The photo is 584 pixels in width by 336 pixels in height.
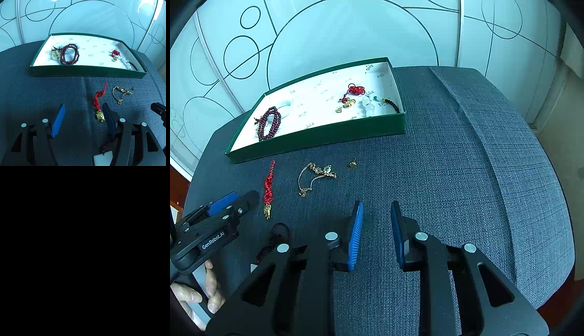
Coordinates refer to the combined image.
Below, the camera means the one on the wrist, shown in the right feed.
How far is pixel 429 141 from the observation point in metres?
0.19

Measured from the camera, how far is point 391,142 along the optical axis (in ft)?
0.65

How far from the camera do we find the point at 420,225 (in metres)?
0.14

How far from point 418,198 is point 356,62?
1.010ft

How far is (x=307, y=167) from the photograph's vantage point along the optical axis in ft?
0.64

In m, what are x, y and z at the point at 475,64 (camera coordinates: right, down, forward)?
(0.305, -0.321, 0.345)

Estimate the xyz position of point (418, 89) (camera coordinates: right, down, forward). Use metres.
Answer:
(0.074, -0.141, 0.258)

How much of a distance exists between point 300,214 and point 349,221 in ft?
0.32

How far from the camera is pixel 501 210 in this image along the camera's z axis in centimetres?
12.9

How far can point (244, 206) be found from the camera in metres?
0.12

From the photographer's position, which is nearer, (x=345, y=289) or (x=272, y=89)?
(x=345, y=289)

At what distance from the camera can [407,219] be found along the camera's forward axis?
0.09m

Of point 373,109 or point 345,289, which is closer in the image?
point 345,289

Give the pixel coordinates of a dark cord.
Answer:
(276, 238)

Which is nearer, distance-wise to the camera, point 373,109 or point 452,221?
point 452,221

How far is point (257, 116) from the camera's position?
0.962ft

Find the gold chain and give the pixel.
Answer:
(315, 175)

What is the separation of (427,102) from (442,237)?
0.20m

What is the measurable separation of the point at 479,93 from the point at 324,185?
317mm
